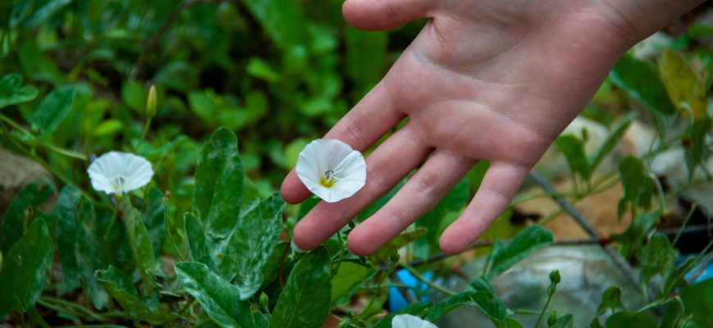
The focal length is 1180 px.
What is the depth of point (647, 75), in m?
1.10
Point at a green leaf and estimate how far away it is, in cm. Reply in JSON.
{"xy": [219, 184], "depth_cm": 88.3}
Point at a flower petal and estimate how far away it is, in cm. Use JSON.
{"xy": [334, 163], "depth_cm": 85.5}
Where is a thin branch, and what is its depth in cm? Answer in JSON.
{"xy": [585, 226], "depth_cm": 104.7}
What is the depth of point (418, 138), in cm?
86.8
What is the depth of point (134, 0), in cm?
129.6
